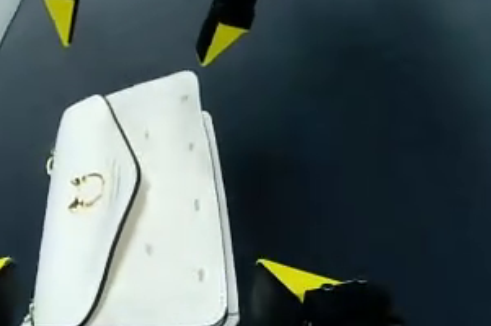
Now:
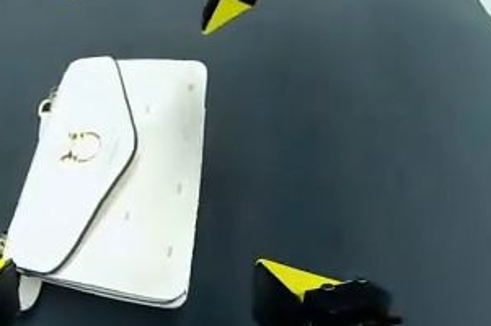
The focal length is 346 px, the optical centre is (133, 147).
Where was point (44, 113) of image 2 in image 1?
[52, 169]
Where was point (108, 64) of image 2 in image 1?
[97, 102]
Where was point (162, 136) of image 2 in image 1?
[166, 156]
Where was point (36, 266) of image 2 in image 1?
[65, 323]
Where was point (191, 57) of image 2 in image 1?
[179, 69]
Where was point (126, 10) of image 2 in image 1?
[111, 49]
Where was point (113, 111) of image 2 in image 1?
[110, 146]
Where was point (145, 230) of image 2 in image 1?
[170, 259]
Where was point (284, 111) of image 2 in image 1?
[294, 95]
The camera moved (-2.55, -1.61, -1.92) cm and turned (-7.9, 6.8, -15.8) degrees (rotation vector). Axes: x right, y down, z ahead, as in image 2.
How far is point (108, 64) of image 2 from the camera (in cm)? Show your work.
Match in image 1: (97, 102)
Lens distortion: small
With the camera's turn undone = (97, 102) rotated by (7.9, -6.8, 15.8) degrees = (75, 37)
Parallax in x = 75 - 108 = -33 px
Pixels from centre = 75 - 133 = -58 px
Depth = (focal length × move right - pixels from centre × move ahead) / parallax = (346 × (-2.55) - (-58) × (-1.92)) / (-33) = (-882.3 - 111.36) / (-33) = -993.66 / (-33) = 30.1 cm
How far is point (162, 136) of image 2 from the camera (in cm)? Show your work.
Match in image 1: (166, 156)
Lens distortion: small
With the camera's turn undone = (166, 156) rotated by (7.9, -6.8, 15.8) degrees = (128, 112)
Parallax in x = 128 - 162 = -34 px
Pixels from centre = 128 - 133 = -5 px
Depth = (focal length × move right - pixels from centre × move ahead) / parallax = (346 × (-2.55) - (-5) × (-1.92)) / (-34) = (-882.3 - 9.6) / (-34) = -891.9 / (-34) = 26.2 cm
